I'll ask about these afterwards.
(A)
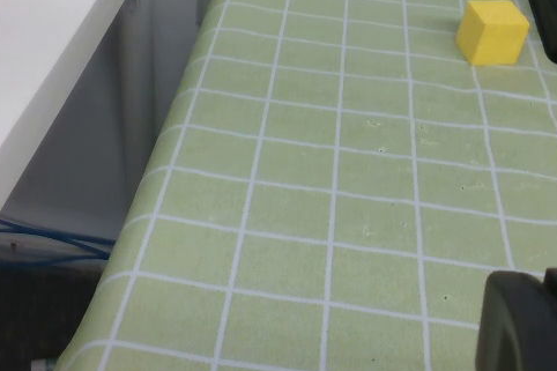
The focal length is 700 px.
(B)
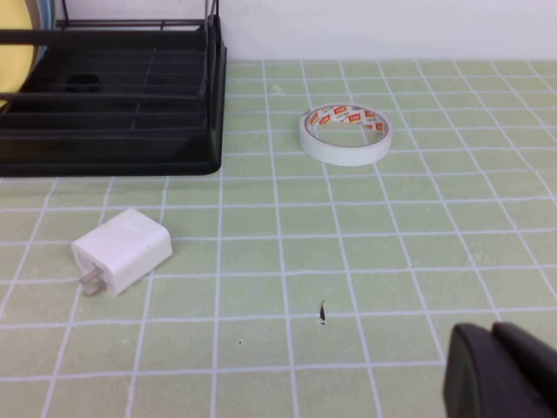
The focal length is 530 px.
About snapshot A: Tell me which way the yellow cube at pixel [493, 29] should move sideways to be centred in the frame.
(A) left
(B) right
A
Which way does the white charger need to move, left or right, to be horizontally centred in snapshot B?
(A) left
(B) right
B
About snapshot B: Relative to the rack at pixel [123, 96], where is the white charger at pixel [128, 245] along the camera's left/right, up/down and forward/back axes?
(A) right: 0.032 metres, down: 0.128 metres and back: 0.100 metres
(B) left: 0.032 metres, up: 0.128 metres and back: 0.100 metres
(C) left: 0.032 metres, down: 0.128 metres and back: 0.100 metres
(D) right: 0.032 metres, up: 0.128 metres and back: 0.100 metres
A
